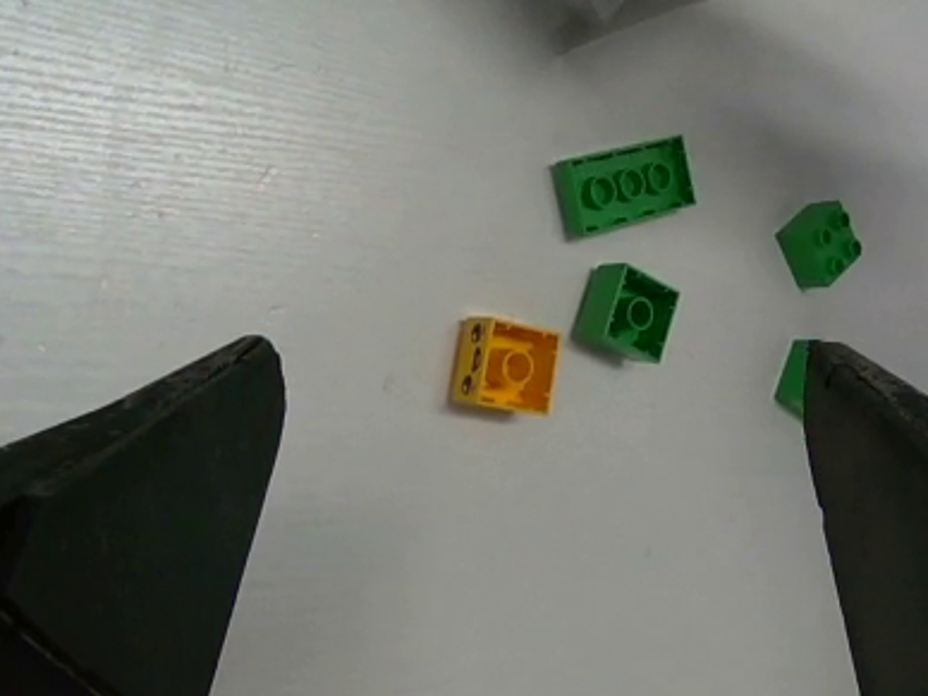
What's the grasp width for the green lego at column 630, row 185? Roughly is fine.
Approximately 3 centimeters
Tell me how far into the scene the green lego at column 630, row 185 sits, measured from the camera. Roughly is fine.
Approximately 40 centimeters
